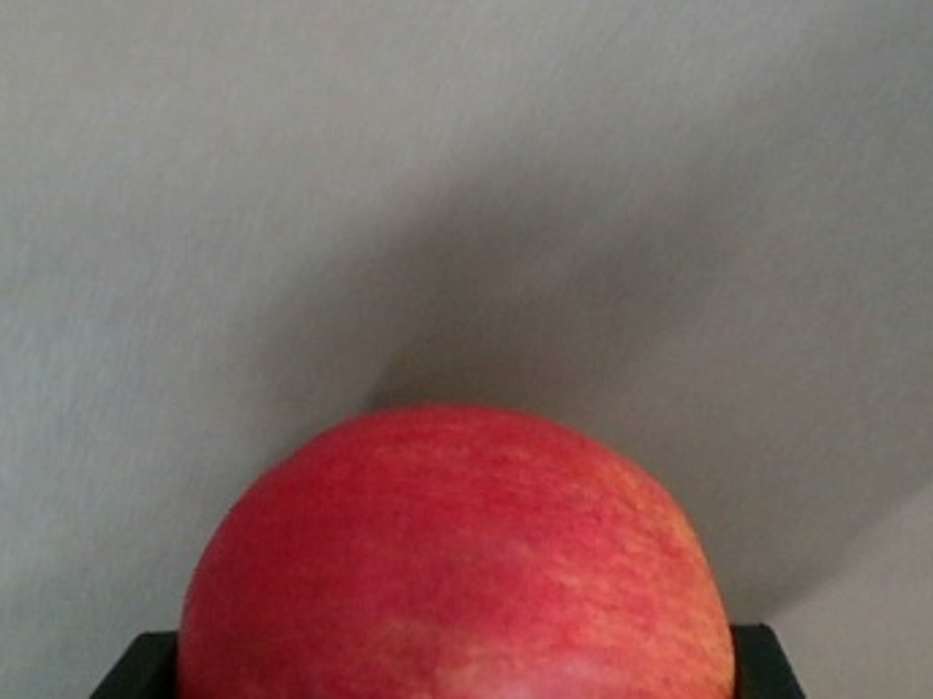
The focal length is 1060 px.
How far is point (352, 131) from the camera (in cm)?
16.5
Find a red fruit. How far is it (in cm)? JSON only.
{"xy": [455, 640], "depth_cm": 11.6}
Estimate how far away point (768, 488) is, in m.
0.180
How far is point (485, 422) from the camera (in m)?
0.138
